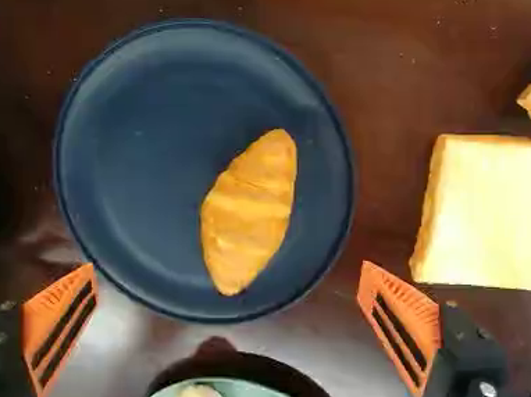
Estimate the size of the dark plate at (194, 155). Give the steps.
Physical size ~ 25.6 cm
Endpoints: (133, 32), (273, 312)
Apparent size = sqrt((273 - 133)**2 + (312 - 32)**2) = 313 px
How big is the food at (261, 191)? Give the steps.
Physical size ~ 12.2 cm
Endpoints: (210, 272), (294, 141)
Apparent size = sqrt((294 - 210)**2 + (272 - 141)**2) = 156 px
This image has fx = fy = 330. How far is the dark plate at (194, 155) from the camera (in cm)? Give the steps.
Depth = focal length * physical size / apparent size = 330 * 25.6 / 313 = 27.0 cm
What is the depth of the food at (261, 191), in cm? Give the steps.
Depth = focal length * physical size / apparent size = 330 * 12.2 / 156 = 25.8 cm
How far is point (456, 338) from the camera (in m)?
0.115
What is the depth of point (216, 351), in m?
0.339
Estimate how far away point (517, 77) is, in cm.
21.9
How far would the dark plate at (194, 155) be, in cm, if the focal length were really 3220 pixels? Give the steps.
Depth = focal length * physical size / apparent size = 3220 * 25.6 / 313 = 263.4 cm
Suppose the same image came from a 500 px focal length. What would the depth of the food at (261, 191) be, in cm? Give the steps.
Depth = focal length * physical size / apparent size = 500 * 12.2 / 156 = 39.1 cm
